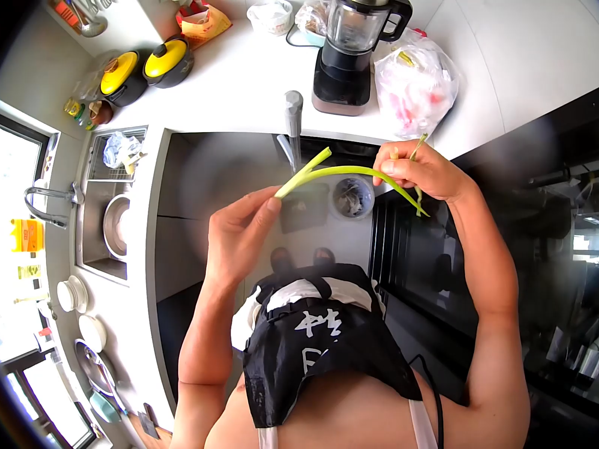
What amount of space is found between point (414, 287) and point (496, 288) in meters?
1.30

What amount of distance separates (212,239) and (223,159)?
90.4 centimetres

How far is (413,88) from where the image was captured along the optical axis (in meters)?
0.54

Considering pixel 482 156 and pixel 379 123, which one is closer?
pixel 482 156

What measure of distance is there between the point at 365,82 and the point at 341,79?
0.10 meters

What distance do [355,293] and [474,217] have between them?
30.9cm

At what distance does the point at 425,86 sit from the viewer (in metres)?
0.53

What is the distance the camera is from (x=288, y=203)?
1.37 meters

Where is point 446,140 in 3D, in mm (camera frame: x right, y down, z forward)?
(471, -269, 597)

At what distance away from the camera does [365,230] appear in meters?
1.44

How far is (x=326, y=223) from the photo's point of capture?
52.92 inches

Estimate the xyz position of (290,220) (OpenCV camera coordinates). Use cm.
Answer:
(-5.3, -2.4, 136.1)

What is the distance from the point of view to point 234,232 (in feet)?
0.81

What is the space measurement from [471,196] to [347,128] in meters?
0.57

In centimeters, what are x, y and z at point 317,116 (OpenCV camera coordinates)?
(5.6, -37.2, 73.7)

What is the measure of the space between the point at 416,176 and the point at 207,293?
28.0cm

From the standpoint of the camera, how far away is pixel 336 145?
1150mm

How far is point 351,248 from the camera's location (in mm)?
1425

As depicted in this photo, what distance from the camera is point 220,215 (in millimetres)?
244
